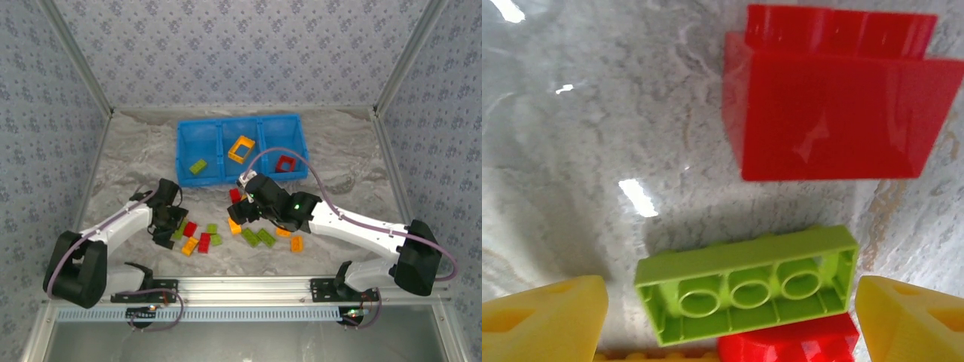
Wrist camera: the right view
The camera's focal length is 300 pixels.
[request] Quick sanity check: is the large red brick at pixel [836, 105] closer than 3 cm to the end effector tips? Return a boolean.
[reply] False
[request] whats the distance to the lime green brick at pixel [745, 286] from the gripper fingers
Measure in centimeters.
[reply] It measures 0.5 cm.
